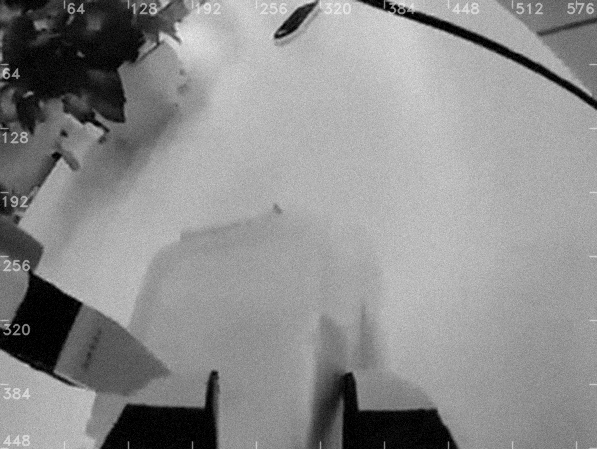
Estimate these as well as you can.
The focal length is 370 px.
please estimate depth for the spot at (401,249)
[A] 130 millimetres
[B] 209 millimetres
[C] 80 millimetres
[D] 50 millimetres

B

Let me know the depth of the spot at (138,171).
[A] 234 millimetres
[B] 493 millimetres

B

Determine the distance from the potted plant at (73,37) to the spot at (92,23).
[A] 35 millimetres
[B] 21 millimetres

A

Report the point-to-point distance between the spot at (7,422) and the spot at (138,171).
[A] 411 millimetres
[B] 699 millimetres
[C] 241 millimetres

A

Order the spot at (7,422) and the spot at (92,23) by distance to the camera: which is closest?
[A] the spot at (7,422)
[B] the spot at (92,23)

A

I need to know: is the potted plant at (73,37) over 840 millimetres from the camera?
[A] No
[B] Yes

A

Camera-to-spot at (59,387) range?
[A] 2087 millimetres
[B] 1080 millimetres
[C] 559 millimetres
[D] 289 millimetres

D

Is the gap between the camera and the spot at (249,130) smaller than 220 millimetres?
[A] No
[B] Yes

A

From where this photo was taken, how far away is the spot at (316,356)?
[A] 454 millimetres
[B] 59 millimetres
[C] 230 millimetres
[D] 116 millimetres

D

